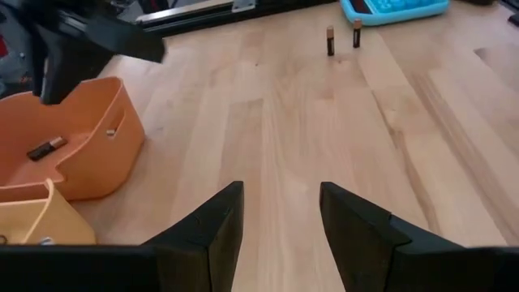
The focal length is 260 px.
**Which half of a non-mirrored copy of this photo contains the part of the orange bin seen at (79, 179), right or left?**
left

**The blue calculator sits toward which compass direction, west or east, if this photo was taken with the camera level and looking south?**
west

**To push the blue calculator away from the gripper, which side of it should your hand go on, left or right, as seen from the camera?**
left

